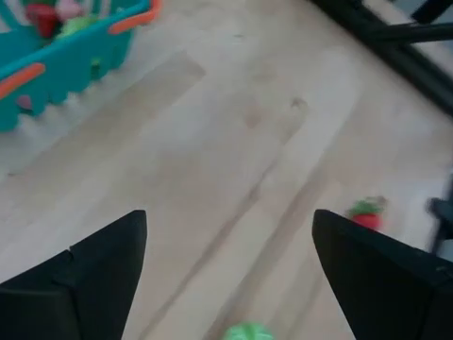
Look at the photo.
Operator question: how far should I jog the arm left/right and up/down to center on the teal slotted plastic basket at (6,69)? left by 0.152 metres, then up by 0.051 metres
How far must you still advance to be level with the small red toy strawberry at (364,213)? ~0.228 metres
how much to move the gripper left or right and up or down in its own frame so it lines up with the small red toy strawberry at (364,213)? right by 0.180 metres, then down by 0.114 metres
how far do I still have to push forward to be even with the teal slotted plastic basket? ~0.131 metres
